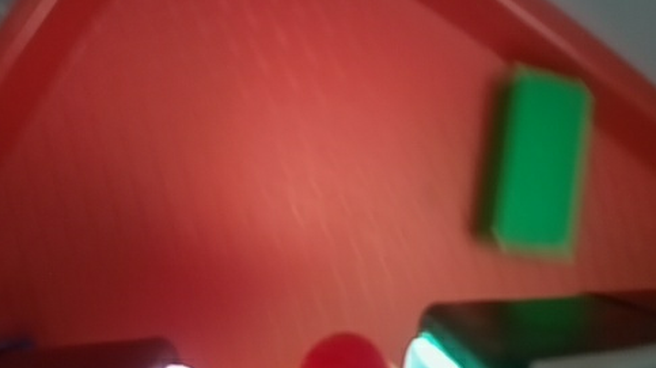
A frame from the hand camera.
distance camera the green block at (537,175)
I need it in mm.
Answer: Close to 145 millimetres.
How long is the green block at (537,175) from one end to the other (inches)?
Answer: Best guess, 2.4 inches.
